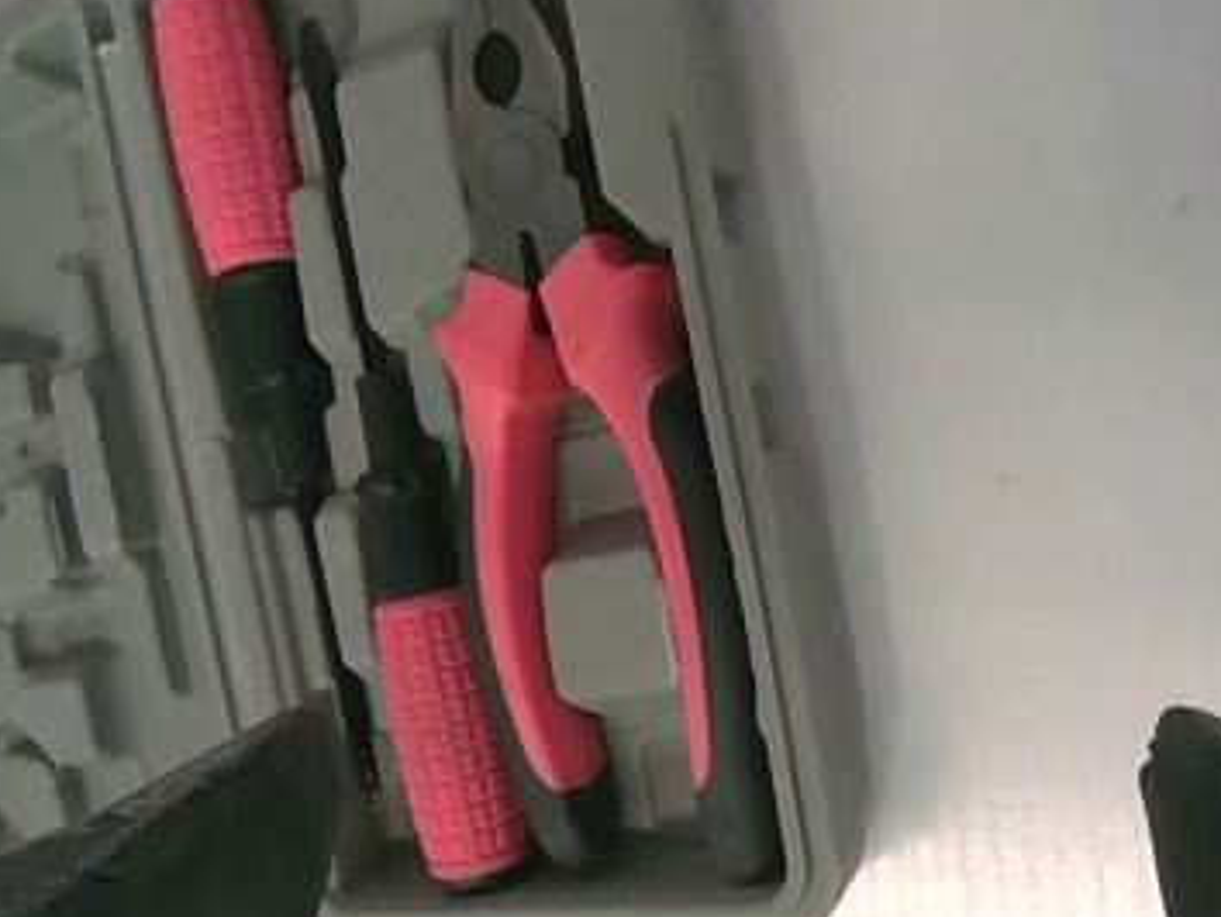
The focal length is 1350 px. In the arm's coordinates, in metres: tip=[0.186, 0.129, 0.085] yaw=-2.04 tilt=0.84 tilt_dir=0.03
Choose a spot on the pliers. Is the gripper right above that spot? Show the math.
Pliers: pixel (574, 305)
Spot straight below the gripper: (973, 603)
Gap right in the picture ≈ -0.062 m
Gap up in the picture ≈ 0.047 m
Picture right, in the arm's axes = (cos(yaw), sin(yaw)) = (cos(-2.04), sin(-2.04)) = (-0.452, -0.892)
Picture up, in the arm's axes = (-sin(yaw), cos(yaw)) = (0.892, -0.452)
Move = gap right × picture right + gap up × picture up = -0.062 × (-0.452, -0.892) + 0.047 × (0.892, -0.452) = (0.070, 0.034) m
New position = tip + move = (0.186, 0.129) + (0.070, 0.034) = (0.256, 0.163) m
Distance to move = √(0.070² + 0.034²) = 0.078 m
Lined up (within 0.02 m)? 0.078 ≥ 0.02, so no
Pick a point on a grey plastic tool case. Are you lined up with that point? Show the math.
Grey plastic tool case: pixel (74, 594)
Spot straight below the gripper: (973, 603)
Gap right in the picture ≈ -0.209 m
Gap up in the picture ≈ -0.016 m
Picture right, in the arm's axes = (cos(yaw), sin(yaw)) = (cos(-2.04), sin(-2.04)) = (-0.452, -0.892)
Picture up, in the arm's axes = (-sin(yaw), cos(yaw)) = (0.892, -0.452)
Move = gap right × picture right + gap up × picture up = -0.209 × (-0.452, -0.892) + (-0.016) × (0.892, -0.452) = (0.080, 0.194) m
New position = tip + move = (0.186, 0.129) + (0.080, 0.194) = (0.266, 0.323) m
Distance to move = √(0.080² + 0.194²) = 0.210 m
Lined up (within 0.02 m)? 0.210 ≥ 0.02, so no
